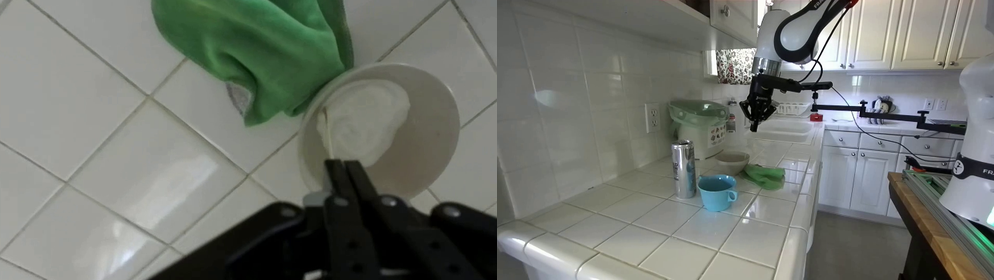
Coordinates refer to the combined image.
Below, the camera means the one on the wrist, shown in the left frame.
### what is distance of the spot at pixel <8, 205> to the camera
About 35.3 centimetres from the camera.

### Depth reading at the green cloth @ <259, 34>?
Roughly 26.2 centimetres.

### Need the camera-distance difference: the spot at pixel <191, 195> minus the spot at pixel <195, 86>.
About 5.0 centimetres further away.

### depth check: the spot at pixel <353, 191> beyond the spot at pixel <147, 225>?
no

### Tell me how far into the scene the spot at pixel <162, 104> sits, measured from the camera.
Somewhere near 31.7 centimetres.

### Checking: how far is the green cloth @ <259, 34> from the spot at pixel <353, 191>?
That's roughly 16.0 centimetres.

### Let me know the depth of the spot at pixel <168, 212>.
36.9 centimetres from the camera.

